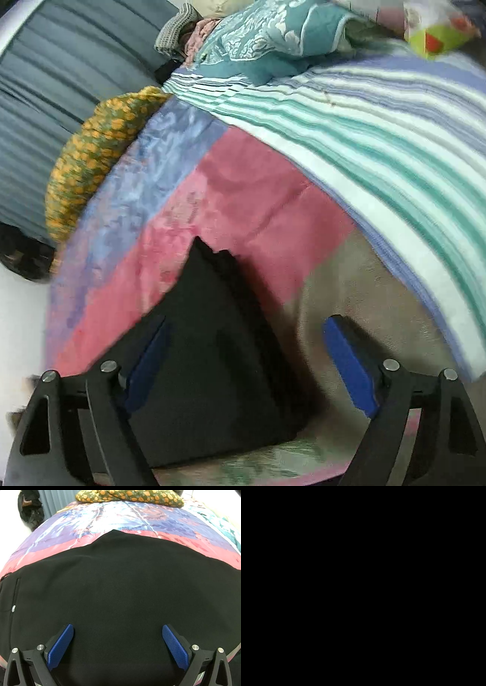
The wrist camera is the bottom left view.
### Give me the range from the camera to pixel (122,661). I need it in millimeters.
77 millimeters

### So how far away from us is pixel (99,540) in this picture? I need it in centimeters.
17.8 centimeters

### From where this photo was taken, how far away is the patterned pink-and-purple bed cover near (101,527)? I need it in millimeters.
287 millimeters

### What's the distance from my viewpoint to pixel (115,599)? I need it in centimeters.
11.4 centimeters

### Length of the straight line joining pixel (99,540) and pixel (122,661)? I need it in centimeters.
18.6 centimeters

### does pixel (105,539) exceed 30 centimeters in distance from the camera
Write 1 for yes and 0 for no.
0

